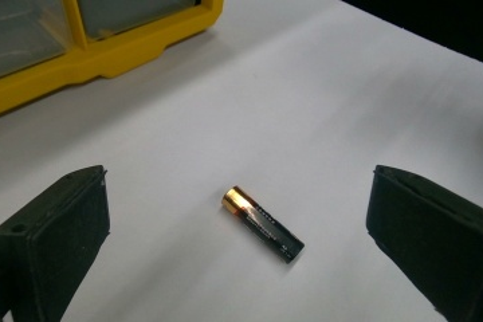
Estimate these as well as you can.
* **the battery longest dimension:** 4.7 cm
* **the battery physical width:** 1.3 cm
